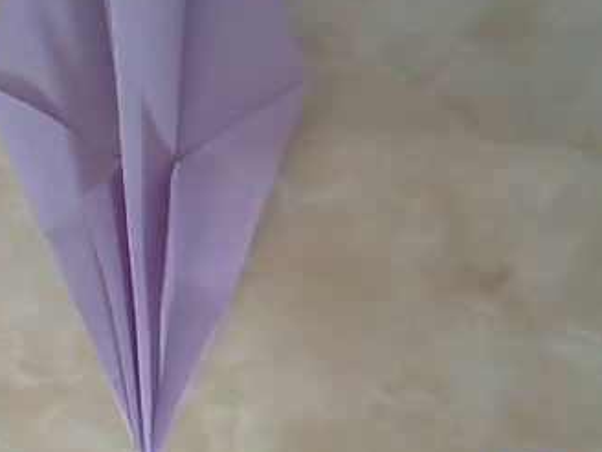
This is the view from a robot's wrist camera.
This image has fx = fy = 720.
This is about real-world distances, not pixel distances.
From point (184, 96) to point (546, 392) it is 6 inches.
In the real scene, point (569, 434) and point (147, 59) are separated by 7 inches, point to point.
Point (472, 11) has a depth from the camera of 10 inches.
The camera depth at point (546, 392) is 10 inches.
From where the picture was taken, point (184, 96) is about 10 inches away.
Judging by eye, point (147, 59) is 9 inches from the camera.
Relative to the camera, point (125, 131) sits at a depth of 9 inches.
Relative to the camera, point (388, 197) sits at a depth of 10 inches.
